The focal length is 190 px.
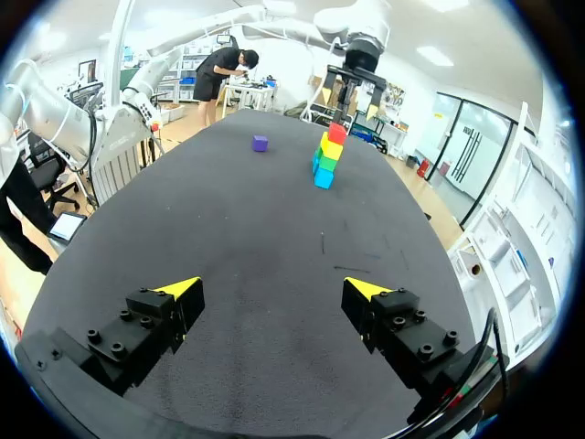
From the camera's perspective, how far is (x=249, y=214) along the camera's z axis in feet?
0.908

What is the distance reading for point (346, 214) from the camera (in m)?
0.332

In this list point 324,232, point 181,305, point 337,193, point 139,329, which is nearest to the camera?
point 139,329

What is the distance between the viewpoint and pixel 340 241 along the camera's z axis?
27.6cm

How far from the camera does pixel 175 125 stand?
2.672 meters

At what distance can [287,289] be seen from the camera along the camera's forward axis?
20.0 centimetres

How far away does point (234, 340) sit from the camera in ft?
0.473

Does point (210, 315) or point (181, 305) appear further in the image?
point (210, 315)

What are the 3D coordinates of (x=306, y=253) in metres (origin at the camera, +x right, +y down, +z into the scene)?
(0.034, 0.052, 0.245)

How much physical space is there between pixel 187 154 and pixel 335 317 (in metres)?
0.408

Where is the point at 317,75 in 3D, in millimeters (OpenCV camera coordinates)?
(808, -3022, 3394)

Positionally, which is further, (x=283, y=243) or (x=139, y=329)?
(x=283, y=243)

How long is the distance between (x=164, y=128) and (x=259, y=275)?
10.935ft

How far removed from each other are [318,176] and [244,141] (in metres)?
0.236

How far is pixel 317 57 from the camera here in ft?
10.278

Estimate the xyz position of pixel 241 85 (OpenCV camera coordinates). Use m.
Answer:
(-0.538, -1.770, 2.214)

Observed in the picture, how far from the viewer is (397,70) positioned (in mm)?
2853

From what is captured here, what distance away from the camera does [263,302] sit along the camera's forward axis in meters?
0.182

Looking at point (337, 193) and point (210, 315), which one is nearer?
point (210, 315)

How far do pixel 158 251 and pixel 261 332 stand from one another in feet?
0.480

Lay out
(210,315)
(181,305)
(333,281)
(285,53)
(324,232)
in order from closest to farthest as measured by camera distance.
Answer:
(181,305) → (210,315) → (333,281) → (324,232) → (285,53)

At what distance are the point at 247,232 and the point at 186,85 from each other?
5215mm

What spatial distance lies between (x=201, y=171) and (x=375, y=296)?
0.346 meters
